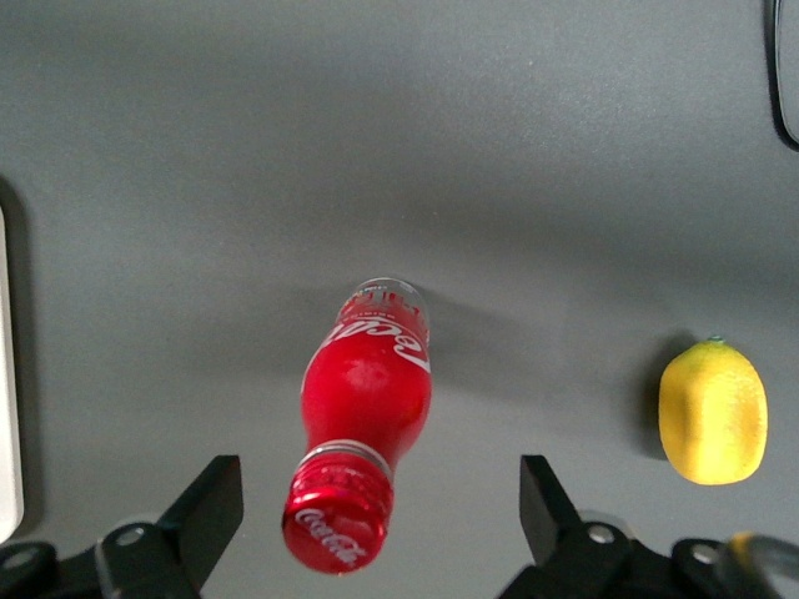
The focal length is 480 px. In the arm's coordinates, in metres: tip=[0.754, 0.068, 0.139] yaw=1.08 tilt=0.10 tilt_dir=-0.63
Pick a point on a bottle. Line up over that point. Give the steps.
Bottle: pixel (365, 426)
Going straight down, the gripper lands at: (375, 465)
Gap right in the picture: about -0.003 m
Gap up in the picture: about 0.016 m
Picture right, in the arm's axes = (cos(yaw), sin(yaw)) = (cos(1.08), sin(1.08)) = (0.471, 0.882)
Picture up, in the arm's axes = (-sin(yaw), cos(yaw)) = (-0.882, 0.471)
Move = gap right * picture right + gap up * picture up = -0.003 * (0.471, 0.882) + 0.016 * (-0.882, 0.471) = (-0.016, 0.005) m
Goal = tip + move = (0.754, 0.068) + (-0.016, 0.005) = (0.738, 0.073) m
Distance to move = sqrt((-0.016)^2 + 0.005^2) = 0.017 m
Lined up already (within 0.02 m)? 0.017 < 0.02, so yes
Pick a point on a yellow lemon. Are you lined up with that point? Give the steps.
Yellow lemon: pixel (712, 413)
Going straight down, the gripper lands at: (375, 465)
Gap right in the picture: about 0.171 m
Gap up in the picture: about -0.033 m (measured parallel to the ground, though from here the point appears above the landing spot)
Picture right, in the arm's axes = (cos(yaw), sin(yaw)) = (cos(1.08), sin(1.08)) = (0.471, 0.882)
Picture up, in the arm's axes = (-sin(yaw), cos(yaw)) = (-0.882, 0.471)
Move = gap right * picture right + gap up * picture up = 0.171 * (0.471, 0.882) + (-0.033) * (-0.882, 0.471) = (0.110, 0.135) m
Goal = tip + move = (0.754, 0.068) + (0.110, 0.135) = (0.864, 0.203) m
Distance to move = sqrt(0.110^2 + 0.135^2) = 0.174 m
Lined up (within 0.02 m)? 0.174 >= 0.02, so no
